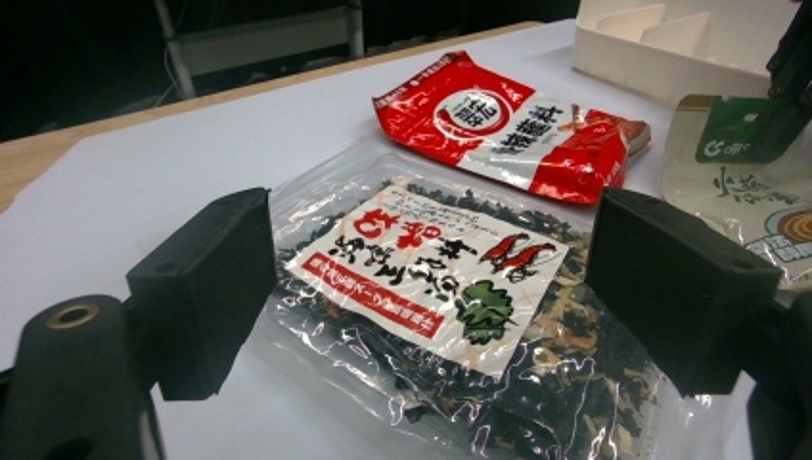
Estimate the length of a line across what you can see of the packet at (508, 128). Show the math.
True span: about 20.7 cm
Edge pixels: (399, 86), (622, 173)
Span in pixels = sqrt((622 - 399)^2 + (173 - 86)^2) = 239 px
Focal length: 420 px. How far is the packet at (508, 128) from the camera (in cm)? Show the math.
Distance = focal length * true span / span in pixels = 420 * 20.7 / 239 = 36.4 cm
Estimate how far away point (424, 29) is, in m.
2.541
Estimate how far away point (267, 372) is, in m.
0.188
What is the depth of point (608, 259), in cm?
9.6
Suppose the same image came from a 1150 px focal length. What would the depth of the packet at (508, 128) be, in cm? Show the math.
Distance = focal length * true span / span in pixels = 1150 * 20.7 / 239 = 99.6 cm
